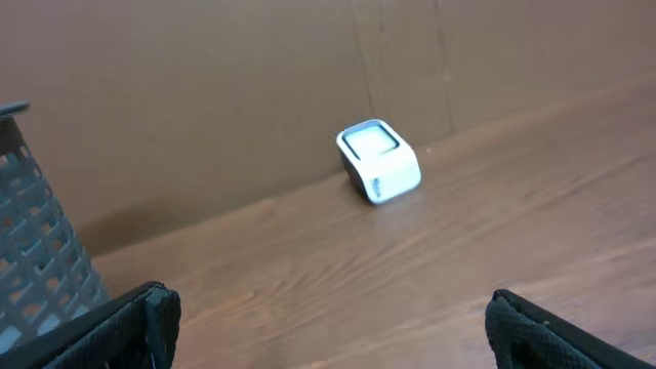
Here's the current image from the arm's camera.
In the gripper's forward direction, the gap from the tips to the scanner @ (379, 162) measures 381 millimetres.
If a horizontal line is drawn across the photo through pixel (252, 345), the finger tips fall above it.
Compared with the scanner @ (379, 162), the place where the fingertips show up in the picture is lower.
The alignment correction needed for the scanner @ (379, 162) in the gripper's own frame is 73 millimetres right and 112 millimetres down.
